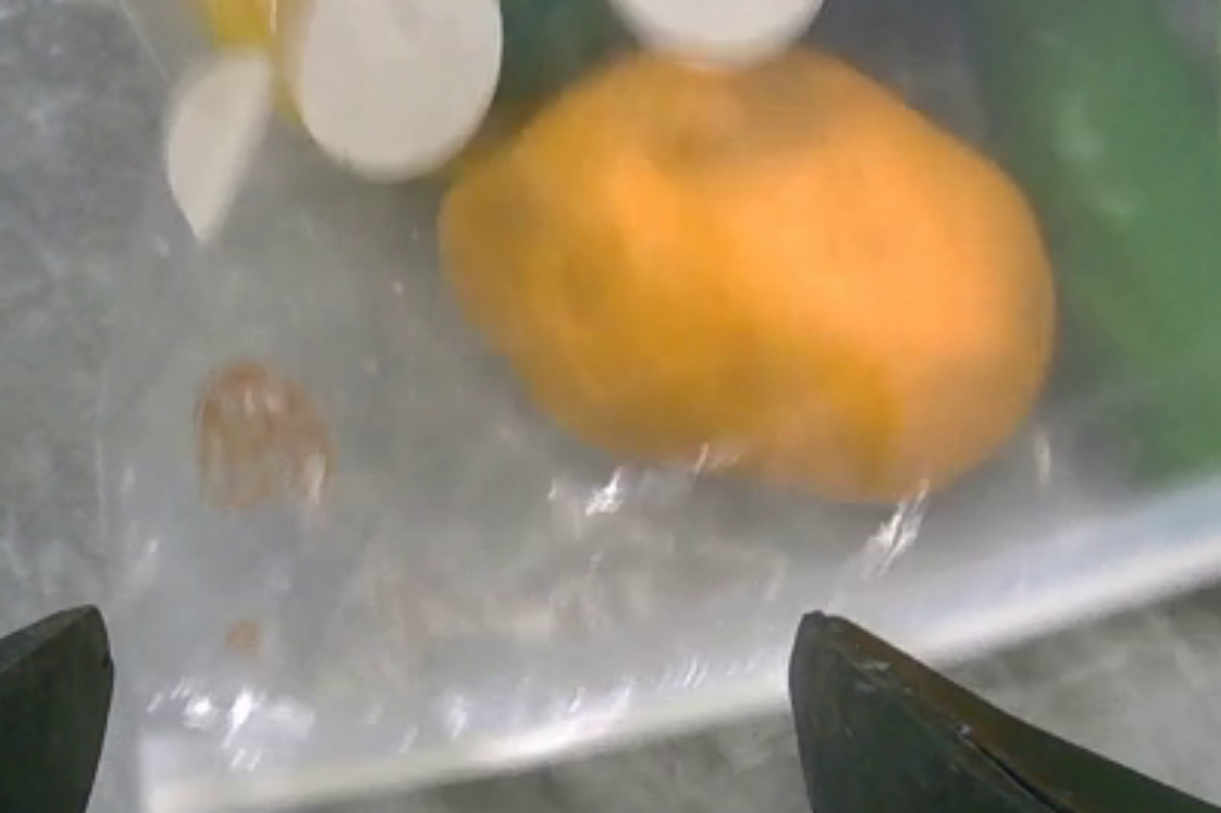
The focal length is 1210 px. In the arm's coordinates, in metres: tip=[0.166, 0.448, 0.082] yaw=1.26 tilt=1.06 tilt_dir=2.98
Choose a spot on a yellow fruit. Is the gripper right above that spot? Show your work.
Yellow fruit: at (740, 271)
Where the gripper would land: (556, 664)
Gap right in the image ≈ 0.037 m
Gap up in the image ≈ 0.049 m
Image right, in the arm's axes = (cos(yaw), sin(yaw)) = (cos(1.26), sin(1.26)) = (0.306, 0.952)
Image up, in the arm's axes = (-sin(yaw), cos(yaw)) = (-0.952, 0.306)
Move = gap right × image right + gap up × image up = 0.037 × (0.306, 0.952) + 0.049 × (-0.952, 0.306) = (-0.035, 0.050) m
Goal = tip + move = (0.166, 0.448) + (-0.035, 0.050) = (0.131, 0.498) m
Distance to move = √((-0.035)² + 0.050²) = 0.061 m
Lined up (within 0.02 m)? 0.061 ≥ 0.02, so no
